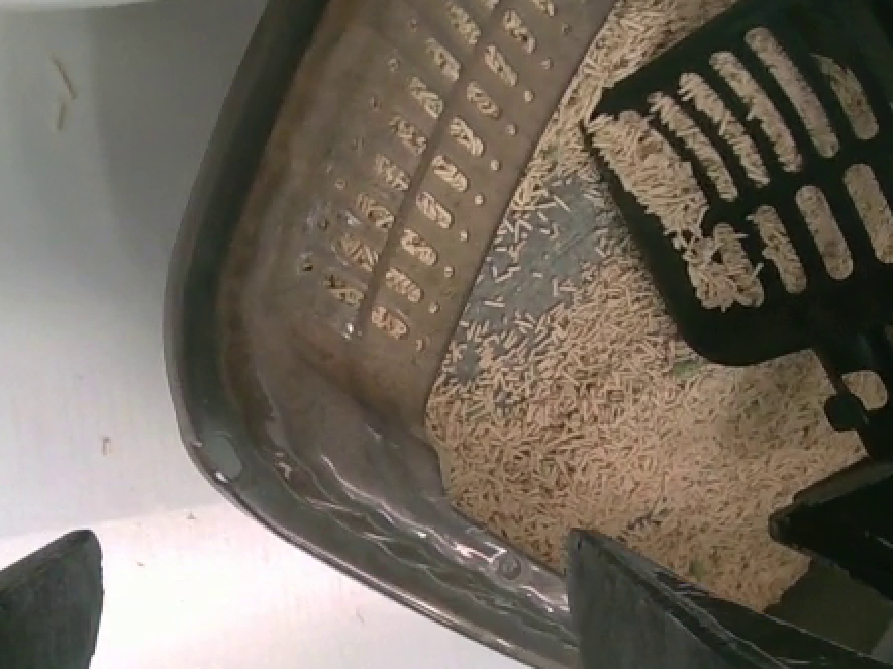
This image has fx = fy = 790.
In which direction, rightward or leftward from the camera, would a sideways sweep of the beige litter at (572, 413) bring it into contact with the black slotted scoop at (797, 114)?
Rightward.
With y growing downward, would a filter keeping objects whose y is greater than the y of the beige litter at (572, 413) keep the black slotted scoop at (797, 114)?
No.
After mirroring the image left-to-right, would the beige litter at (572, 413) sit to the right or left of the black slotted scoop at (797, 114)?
Right.
